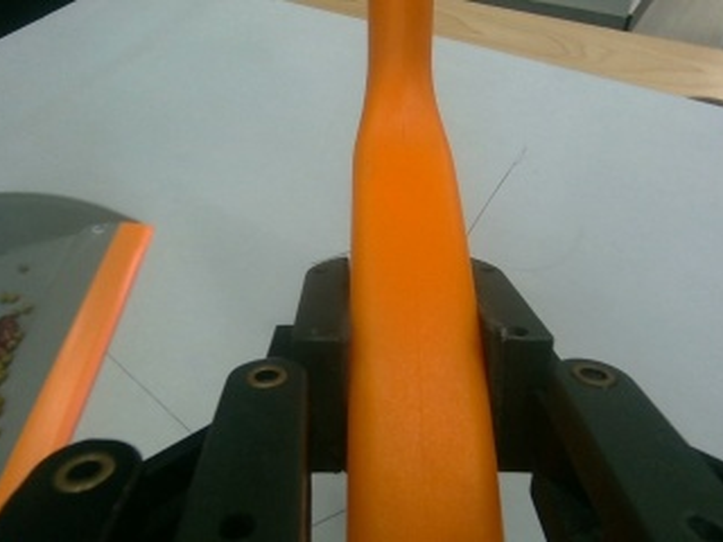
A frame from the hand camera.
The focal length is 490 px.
Which is farther from the spot the photo was taken from, the surface at 39,48 or the surface at 554,245?
a: the surface at 39,48 b: the surface at 554,245
-> a: the surface at 39,48
How far is the surface at 403,385 away from the surface at 39,48?
a: 31.4 centimeters b: 48.2 centimeters
-> b: 48.2 centimeters
From where this photo was taken, how far away is the surface at 403,385?
a: 3.9 centimeters b: 7.8 centimeters
-> b: 7.8 centimeters
Ranking the surface at 699,80 and the surface at 292,220 by distance from the camera, which comes out farther?
a: the surface at 699,80 b: the surface at 292,220
-> a: the surface at 699,80
